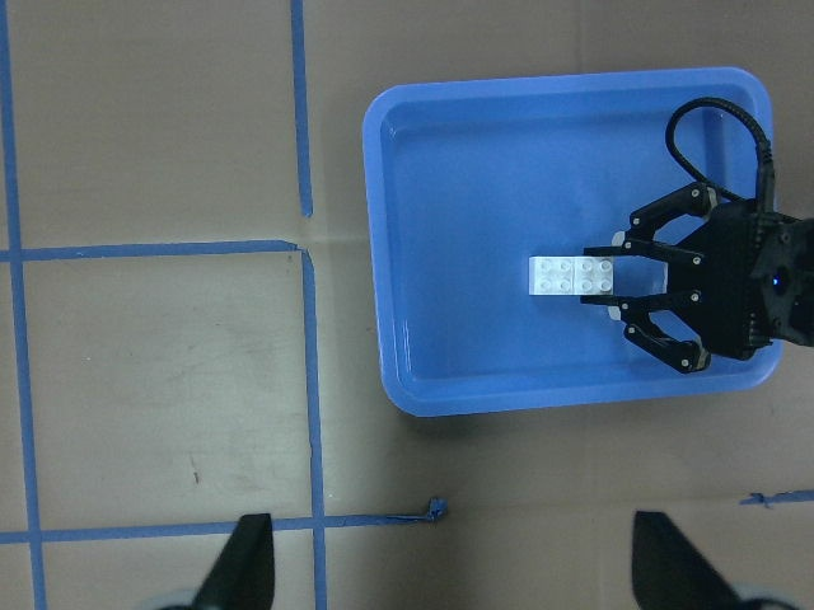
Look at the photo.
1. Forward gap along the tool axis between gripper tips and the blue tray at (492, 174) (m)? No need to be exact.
approximately 0.36m
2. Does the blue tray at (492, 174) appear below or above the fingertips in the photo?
above
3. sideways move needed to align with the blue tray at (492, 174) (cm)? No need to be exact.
6cm right
